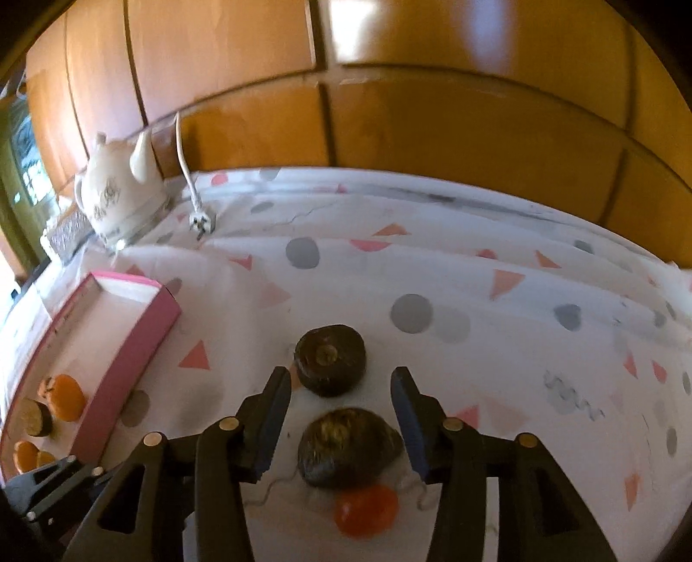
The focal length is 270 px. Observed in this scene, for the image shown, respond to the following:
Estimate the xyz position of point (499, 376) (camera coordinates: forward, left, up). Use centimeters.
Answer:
(14.5, -10.3, -4.9)

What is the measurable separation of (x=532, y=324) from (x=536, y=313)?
0.012 metres

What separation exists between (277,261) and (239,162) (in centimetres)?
24.3

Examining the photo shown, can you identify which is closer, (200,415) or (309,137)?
(200,415)

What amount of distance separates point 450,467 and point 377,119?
1.074ft

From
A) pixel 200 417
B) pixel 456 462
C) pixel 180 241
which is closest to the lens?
pixel 456 462

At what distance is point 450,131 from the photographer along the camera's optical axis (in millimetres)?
238

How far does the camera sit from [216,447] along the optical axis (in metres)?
0.063

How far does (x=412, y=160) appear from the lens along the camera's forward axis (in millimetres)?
281

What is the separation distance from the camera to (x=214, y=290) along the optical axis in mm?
208

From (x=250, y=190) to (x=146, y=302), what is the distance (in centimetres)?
21.0

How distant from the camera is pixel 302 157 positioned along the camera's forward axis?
323 mm

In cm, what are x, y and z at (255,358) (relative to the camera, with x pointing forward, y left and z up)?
(16.8, 5.6, -3.8)

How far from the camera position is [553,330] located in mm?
157

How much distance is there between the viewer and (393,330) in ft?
0.584

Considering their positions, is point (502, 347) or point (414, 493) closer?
point (414, 493)

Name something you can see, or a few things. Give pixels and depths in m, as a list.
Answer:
- dark round fruit (347, 448): 0.101 m
- small orange fruit (367, 510): 0.088 m

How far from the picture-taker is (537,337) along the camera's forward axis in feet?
0.512
